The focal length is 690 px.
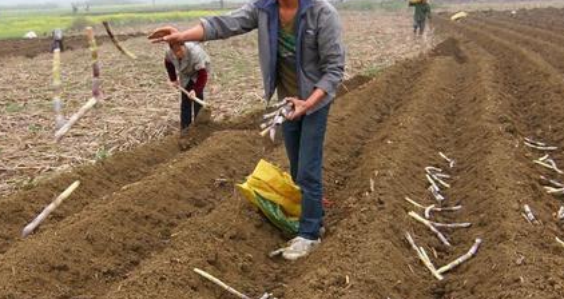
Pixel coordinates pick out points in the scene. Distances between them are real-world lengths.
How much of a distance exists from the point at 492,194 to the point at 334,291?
242cm

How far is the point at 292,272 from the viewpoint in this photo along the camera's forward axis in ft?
16.8

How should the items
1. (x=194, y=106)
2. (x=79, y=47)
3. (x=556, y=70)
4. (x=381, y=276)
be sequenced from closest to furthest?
(x=381, y=276) → (x=194, y=106) → (x=556, y=70) → (x=79, y=47)

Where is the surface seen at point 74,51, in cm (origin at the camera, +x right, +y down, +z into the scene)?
(-729, -345, 2381)

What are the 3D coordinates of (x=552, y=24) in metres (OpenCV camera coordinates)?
(10.57, -4.90, 27.94)

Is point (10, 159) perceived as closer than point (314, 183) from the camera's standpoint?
No

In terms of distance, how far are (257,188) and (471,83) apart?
8325mm

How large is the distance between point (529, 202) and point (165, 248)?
10.5ft

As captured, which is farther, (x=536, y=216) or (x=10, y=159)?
(x=10, y=159)

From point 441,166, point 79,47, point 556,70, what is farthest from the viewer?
point 79,47

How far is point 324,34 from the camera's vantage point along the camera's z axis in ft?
16.0

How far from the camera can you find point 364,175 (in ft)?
23.2

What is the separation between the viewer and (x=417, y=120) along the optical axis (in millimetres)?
9220

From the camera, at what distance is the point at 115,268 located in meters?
5.02

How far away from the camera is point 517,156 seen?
777 cm

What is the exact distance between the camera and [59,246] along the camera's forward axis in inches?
198

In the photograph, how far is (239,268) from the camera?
16.6 ft

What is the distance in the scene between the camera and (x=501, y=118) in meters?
9.53

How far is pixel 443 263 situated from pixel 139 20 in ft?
148

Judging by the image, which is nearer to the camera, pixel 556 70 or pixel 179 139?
pixel 179 139

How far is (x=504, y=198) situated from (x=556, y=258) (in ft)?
3.71

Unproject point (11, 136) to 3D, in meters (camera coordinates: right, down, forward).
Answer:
(-3.87, -0.18, 9.64)

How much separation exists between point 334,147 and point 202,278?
3.75 metres
